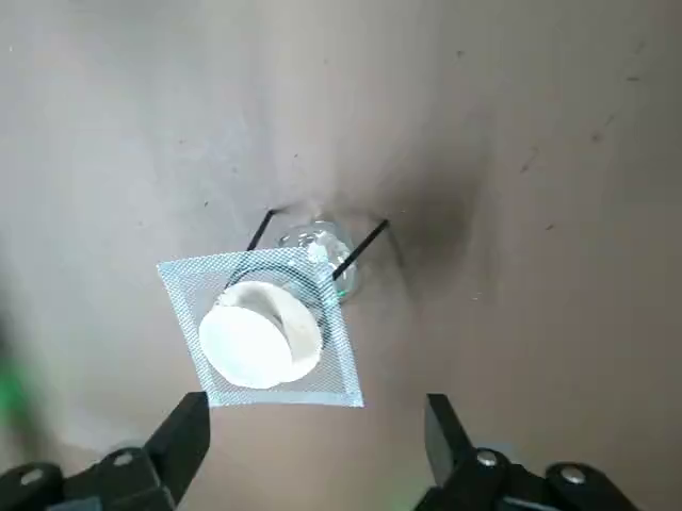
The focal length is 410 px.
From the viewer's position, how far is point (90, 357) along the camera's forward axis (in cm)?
54.8

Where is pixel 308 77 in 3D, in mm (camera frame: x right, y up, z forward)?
(-28, 149, 339)

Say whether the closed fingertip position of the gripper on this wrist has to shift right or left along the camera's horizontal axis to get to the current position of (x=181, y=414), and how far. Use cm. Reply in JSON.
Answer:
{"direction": "left", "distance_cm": 3.9}

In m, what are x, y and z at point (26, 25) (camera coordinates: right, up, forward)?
(-0.294, 0.216, 0.383)

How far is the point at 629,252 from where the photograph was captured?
1.092 feet

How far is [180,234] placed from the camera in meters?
0.433

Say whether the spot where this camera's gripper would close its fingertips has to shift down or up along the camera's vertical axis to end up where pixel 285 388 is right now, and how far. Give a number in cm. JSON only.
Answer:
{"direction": "down", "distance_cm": 4.5}

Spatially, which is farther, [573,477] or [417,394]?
[417,394]

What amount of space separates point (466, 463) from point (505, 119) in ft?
0.936

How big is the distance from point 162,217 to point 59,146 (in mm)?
131

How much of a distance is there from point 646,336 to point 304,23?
391 millimetres

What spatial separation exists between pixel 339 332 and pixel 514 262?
0.583 feet

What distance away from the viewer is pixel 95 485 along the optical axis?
91 mm

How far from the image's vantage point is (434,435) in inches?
5.02

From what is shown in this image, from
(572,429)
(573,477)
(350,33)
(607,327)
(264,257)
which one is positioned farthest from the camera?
(572,429)

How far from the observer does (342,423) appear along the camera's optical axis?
0.485 meters

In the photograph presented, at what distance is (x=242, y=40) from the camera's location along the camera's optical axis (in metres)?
0.340

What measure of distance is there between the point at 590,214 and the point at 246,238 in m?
0.308

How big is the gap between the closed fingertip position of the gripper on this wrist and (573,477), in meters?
0.089

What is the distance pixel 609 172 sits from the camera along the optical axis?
1.028 feet

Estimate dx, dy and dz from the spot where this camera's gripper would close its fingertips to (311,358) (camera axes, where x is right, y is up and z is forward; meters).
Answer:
(-0.013, -0.017, 0.139)

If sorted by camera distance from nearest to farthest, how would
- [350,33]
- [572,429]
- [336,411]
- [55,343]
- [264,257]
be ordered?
1. [264,257]
2. [350,33]
3. [572,429]
4. [336,411]
5. [55,343]

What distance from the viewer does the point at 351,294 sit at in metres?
0.412

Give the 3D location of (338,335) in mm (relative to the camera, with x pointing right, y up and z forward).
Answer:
(-3, -53, 281)

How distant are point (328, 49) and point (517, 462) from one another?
1.492 ft

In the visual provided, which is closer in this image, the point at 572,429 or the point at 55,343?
the point at 572,429

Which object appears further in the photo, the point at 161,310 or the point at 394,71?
the point at 161,310
